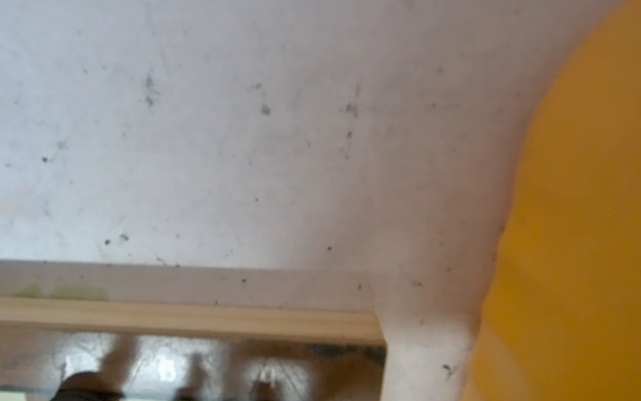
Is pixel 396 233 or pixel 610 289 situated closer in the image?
pixel 610 289

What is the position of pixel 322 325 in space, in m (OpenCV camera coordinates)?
(0.000, 0.030, 0.102)

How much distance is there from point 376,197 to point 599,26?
5.3 cm

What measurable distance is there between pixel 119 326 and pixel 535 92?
110mm

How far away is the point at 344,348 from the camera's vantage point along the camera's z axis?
0.319ft

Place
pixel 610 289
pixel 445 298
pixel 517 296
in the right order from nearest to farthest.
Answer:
pixel 610 289, pixel 517 296, pixel 445 298

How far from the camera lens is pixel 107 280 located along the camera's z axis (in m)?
0.10

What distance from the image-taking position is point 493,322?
98 mm

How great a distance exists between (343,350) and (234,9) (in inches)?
3.03

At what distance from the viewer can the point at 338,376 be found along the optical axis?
9.9 centimetres

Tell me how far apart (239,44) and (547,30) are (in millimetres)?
66

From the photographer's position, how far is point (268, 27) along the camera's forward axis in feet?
0.31

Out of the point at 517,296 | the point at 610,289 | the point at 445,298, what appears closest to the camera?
the point at 610,289

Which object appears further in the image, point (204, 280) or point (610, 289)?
point (204, 280)

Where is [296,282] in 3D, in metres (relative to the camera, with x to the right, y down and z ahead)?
(-0.007, 0.021, 0.108)

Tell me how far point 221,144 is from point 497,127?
65 mm

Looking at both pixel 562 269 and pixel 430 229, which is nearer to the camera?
pixel 562 269

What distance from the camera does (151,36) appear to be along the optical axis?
0.301 ft

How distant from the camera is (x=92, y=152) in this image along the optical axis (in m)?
0.10

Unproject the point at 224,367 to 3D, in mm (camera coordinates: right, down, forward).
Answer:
(-24, 39, 96)

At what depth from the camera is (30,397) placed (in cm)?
9.4

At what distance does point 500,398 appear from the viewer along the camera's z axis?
3.45 inches

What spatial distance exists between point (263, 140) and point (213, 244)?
0.03 metres
